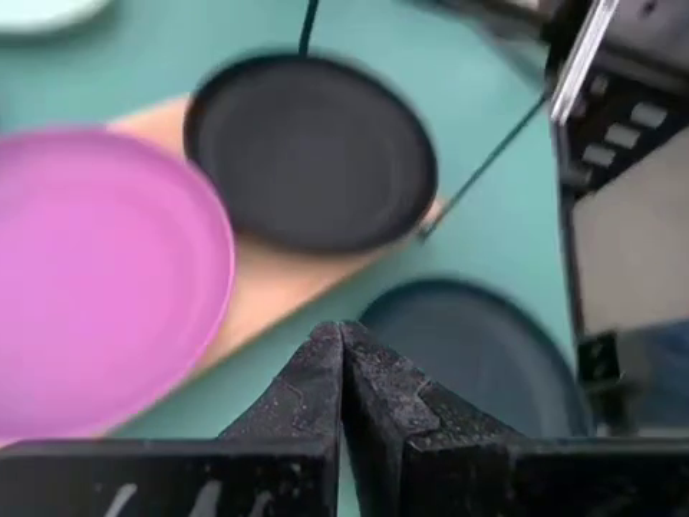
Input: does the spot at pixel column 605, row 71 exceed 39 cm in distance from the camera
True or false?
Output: True
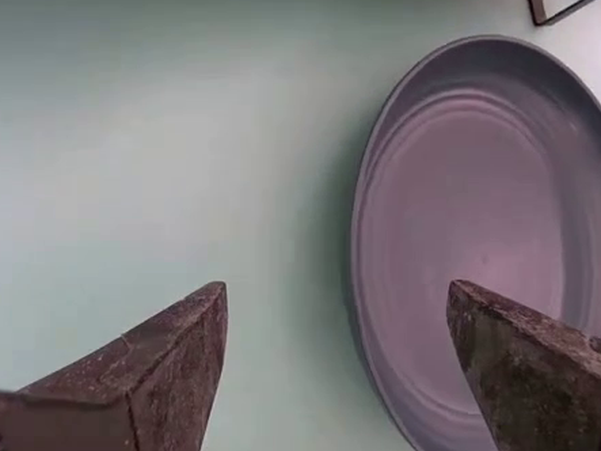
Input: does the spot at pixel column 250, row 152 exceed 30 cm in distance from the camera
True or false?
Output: False
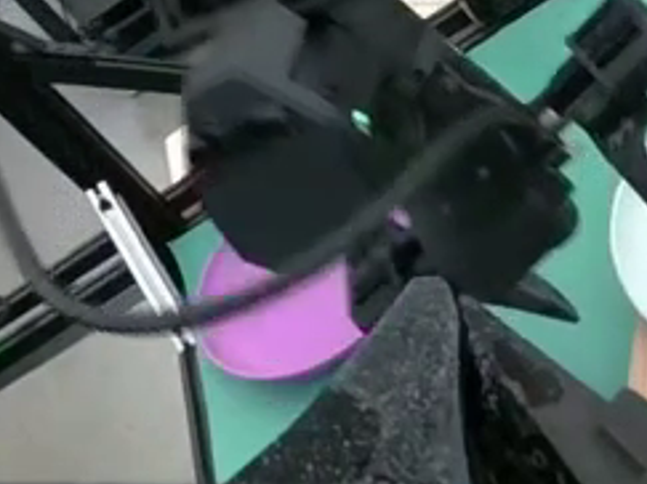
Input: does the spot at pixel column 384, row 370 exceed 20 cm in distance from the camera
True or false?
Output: False
